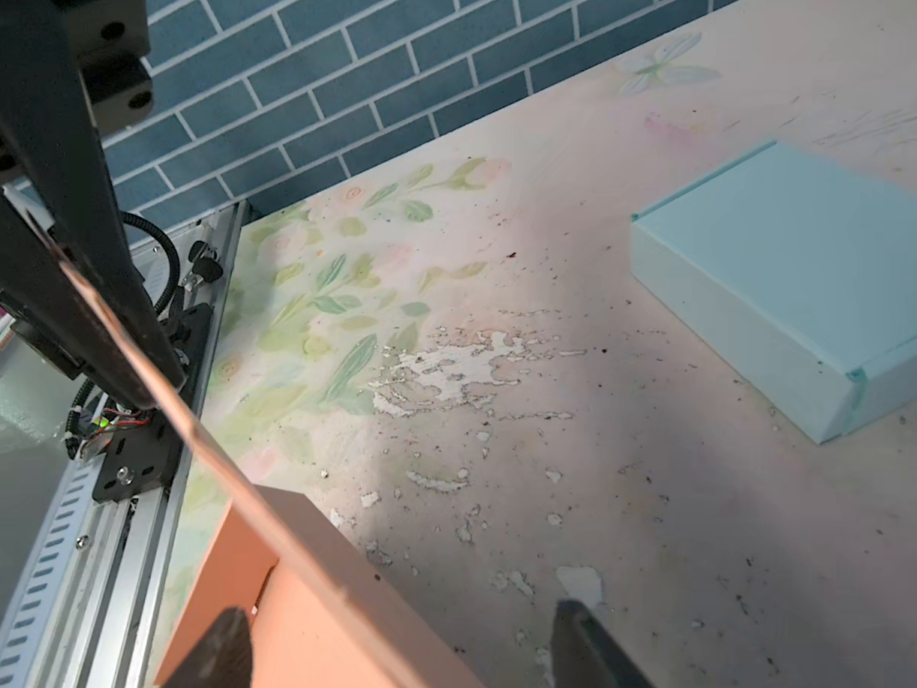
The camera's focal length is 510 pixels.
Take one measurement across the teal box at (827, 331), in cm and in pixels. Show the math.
Real span: about 13.3 cm
Edges: (794, 421), (884, 183)
Span in the image = sqrt((884 - 794)^2 + (421 - 183)^2) = 254 px
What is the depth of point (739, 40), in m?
0.490
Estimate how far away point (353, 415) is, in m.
0.364
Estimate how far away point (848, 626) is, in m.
0.196
